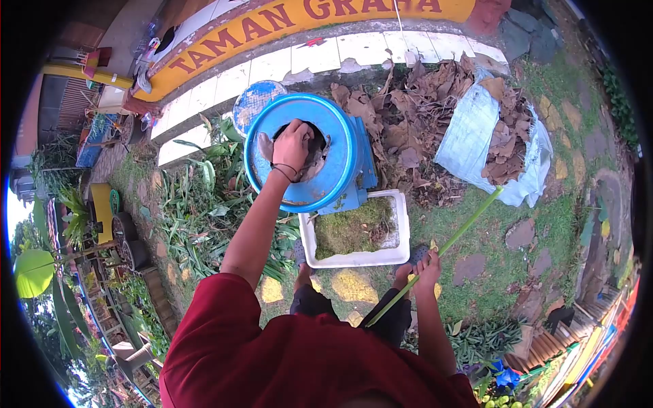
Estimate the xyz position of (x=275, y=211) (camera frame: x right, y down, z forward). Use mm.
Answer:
(-120, 5, 454)

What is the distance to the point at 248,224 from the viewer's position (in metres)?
0.387

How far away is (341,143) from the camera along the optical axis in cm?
47.5

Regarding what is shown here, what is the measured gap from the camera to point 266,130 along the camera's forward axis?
519 millimetres

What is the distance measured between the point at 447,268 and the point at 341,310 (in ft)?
2.734

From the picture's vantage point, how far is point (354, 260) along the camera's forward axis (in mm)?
1247

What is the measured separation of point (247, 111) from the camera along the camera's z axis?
91.3 centimetres

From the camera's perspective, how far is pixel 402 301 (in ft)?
2.653

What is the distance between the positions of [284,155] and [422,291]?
502 mm

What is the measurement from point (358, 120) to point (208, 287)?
80.4 cm

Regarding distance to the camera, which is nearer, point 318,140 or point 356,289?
point 318,140

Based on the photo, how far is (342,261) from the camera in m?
1.281

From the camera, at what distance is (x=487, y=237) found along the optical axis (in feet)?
3.680

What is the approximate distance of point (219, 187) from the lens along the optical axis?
126.7 centimetres

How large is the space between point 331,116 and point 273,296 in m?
1.535

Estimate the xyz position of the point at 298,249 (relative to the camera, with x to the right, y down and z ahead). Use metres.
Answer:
(-0.208, 0.270, 1.393)

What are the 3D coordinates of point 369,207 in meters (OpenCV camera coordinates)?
(0.229, -0.013, 1.185)

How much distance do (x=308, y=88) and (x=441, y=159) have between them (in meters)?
0.922

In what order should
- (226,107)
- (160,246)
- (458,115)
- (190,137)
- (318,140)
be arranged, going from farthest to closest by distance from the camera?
1. (160,246)
2. (190,137)
3. (226,107)
4. (458,115)
5. (318,140)

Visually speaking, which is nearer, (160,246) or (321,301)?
(321,301)

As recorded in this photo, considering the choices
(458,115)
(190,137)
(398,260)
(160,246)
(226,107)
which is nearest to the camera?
(458,115)

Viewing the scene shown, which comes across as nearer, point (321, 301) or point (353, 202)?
point (353, 202)

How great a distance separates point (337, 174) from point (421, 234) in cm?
96.1
